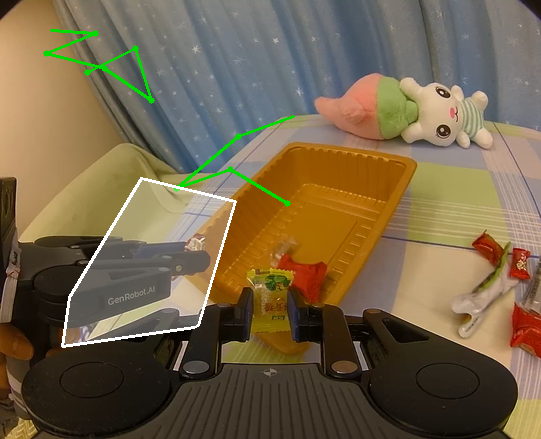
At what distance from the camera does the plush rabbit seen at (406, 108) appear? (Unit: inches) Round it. 14 inches
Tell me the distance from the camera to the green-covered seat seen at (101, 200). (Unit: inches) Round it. 39 inches
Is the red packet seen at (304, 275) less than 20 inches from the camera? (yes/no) yes
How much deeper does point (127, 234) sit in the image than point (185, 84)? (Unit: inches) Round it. 10 inches
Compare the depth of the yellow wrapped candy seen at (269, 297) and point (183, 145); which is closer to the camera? the yellow wrapped candy seen at (269, 297)
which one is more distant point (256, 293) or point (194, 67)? point (194, 67)
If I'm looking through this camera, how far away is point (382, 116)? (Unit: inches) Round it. 15 inches
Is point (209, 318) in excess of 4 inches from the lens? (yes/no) no
